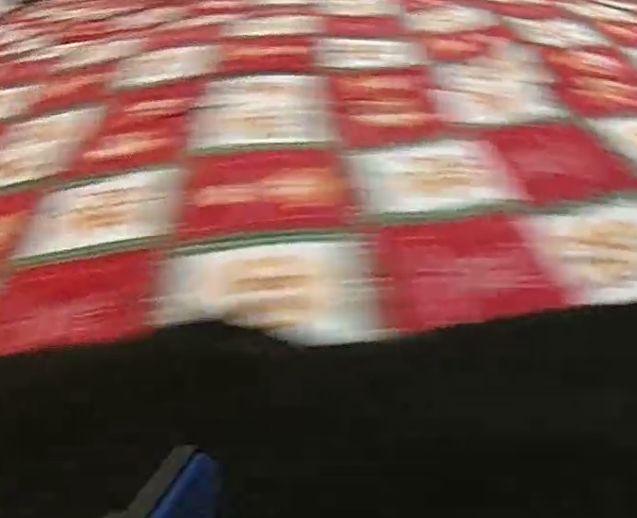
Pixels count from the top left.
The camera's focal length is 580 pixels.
Q: Please report how much more distance separates the camera from the spot at pixel <338, 112> than from the spot at pixel <466, 382>.
A: 22.7cm.
Q: Distance of the spot at pixel <427, 89> from the lens?
A: 43.8cm.
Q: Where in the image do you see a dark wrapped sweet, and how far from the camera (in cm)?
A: No dark wrapped sweet in view, so I can't say.
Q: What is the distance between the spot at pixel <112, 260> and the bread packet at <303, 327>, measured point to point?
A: I don't see a bread packet.
